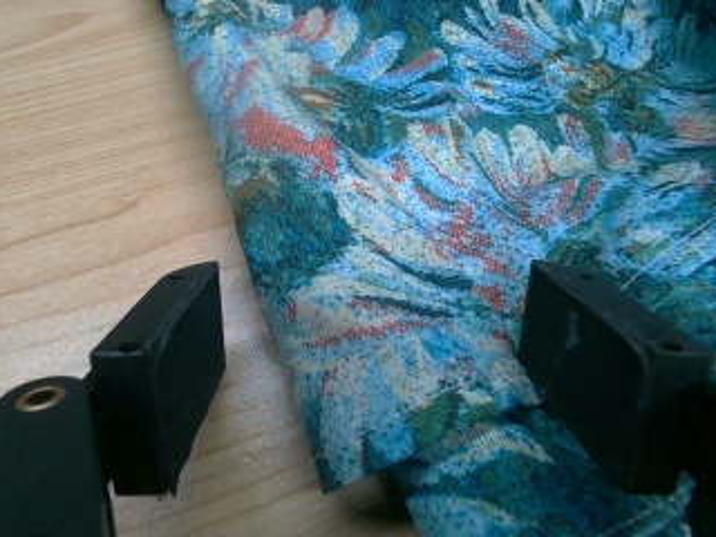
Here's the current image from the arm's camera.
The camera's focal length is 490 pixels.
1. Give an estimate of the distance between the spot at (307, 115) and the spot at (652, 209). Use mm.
81 mm
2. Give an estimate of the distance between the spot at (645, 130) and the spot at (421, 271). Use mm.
98 mm
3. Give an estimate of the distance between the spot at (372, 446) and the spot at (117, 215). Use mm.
93 mm
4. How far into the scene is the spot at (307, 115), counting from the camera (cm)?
11.1 cm
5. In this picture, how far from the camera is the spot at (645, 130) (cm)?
14.8 cm
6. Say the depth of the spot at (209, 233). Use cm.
12.6 cm
